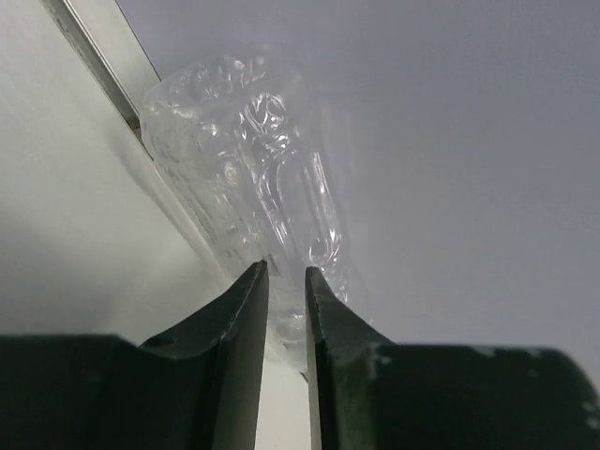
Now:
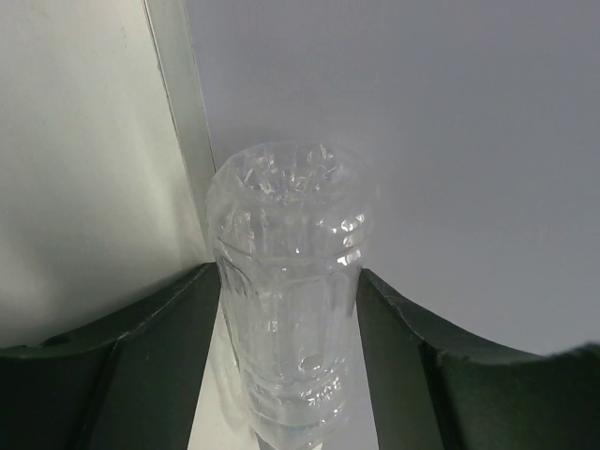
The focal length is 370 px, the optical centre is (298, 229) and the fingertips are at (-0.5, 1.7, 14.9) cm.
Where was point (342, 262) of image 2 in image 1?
[284, 140]
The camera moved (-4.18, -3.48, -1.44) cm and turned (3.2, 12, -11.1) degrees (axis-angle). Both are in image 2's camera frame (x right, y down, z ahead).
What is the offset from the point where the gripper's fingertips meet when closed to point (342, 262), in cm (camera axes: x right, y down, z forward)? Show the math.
Same point in image 1: (284, 140)
Lens distortion: small
Without the rotation = (284, 140) rotated by (-3.2, -12, 11.1) degrees = (222, 151)
Parallax in x = 222 - 342 = -120 px
Pixels from centre = 222 - 298 = -76 px
Depth = (focal length * move right - pixels from centre * move ahead) / parallax = (370 * (-4.18) - (-76) * (-1.44)) / (-120) = (-1546.6 - 109.44) / (-120) = -1656.04 / (-120) = 13.8 cm
Right of the camera = (x - centre x) * depth / focal length = (342 - 298) * 13.8 / 370 = 1.6 cm
Down from the camera = (y - centre y) * depth / focal length = (262 - 229) * 13.8 / 370 = 1.2 cm
From the fingertips = (right, down, depth) - fingertips = (1.6, 1.2, 13.8) - (-0.5, 1.7, 14.9) = (2.1, -0.5, -1.1) cm
Between the fingers? maybe
